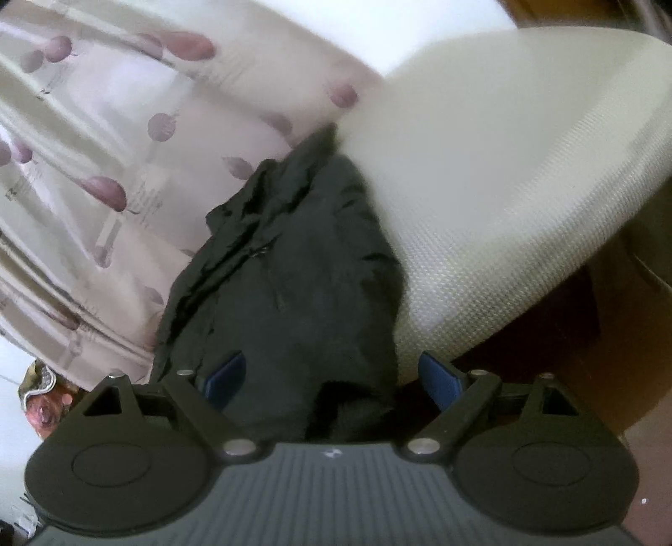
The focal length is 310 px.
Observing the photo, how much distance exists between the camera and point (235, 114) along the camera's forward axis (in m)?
0.618

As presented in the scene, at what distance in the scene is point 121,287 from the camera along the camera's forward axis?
84.6 centimetres

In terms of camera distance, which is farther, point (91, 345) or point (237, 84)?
point (91, 345)

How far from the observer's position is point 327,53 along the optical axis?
547mm

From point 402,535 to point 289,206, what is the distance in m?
0.378

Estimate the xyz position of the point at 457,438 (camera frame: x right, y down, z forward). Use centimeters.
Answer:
(2.9, 3.5, 5.7)

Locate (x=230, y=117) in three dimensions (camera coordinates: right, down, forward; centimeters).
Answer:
(-21.8, -36.8, 62.2)

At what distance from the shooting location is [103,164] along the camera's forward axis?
59.1cm

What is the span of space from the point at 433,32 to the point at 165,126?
2.193 feet

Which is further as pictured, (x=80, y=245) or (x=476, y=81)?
(x=80, y=245)

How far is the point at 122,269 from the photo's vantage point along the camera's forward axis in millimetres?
826

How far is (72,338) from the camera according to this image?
92.4cm

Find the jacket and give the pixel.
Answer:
[293,294]

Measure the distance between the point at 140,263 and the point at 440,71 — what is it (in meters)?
0.902

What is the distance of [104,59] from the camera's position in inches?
18.47

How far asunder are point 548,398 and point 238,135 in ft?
2.419

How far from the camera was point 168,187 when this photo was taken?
685mm
